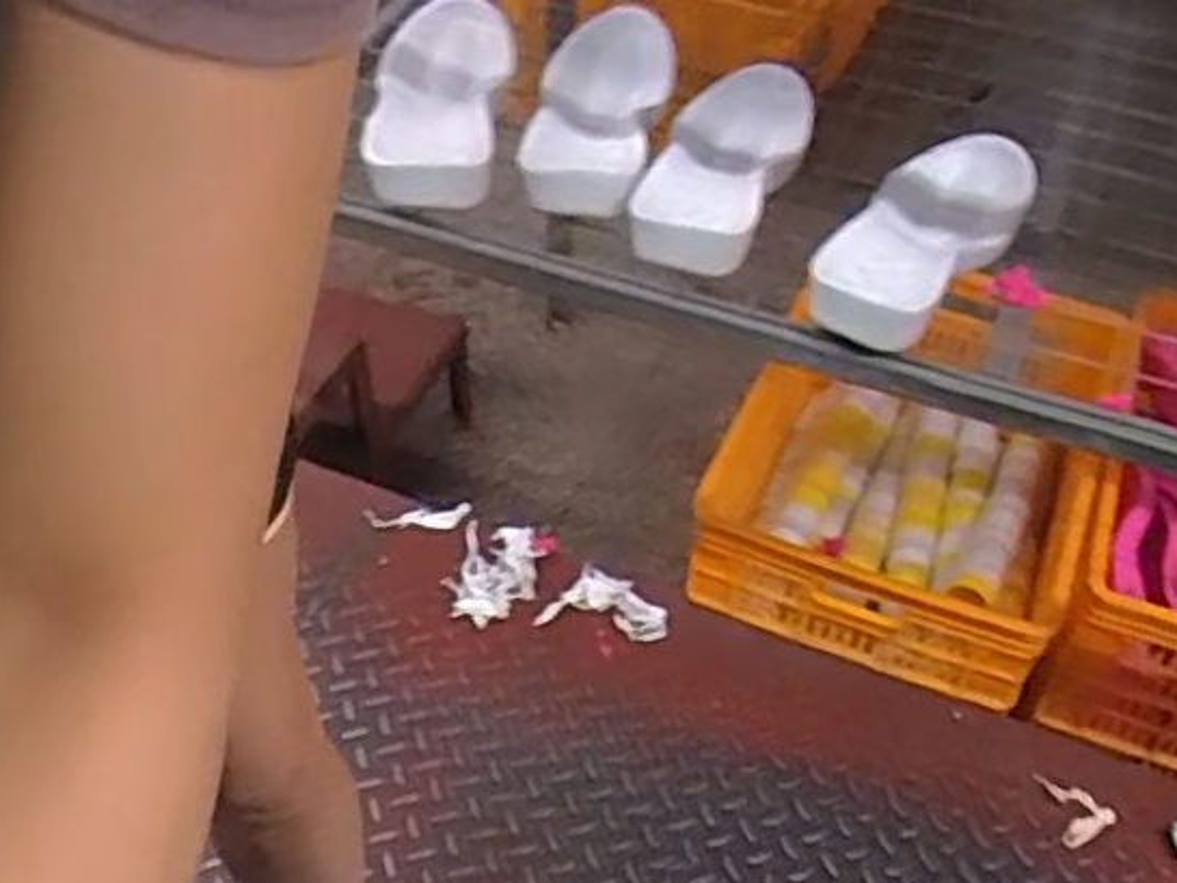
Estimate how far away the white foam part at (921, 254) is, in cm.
113.0
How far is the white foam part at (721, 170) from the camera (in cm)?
117.6
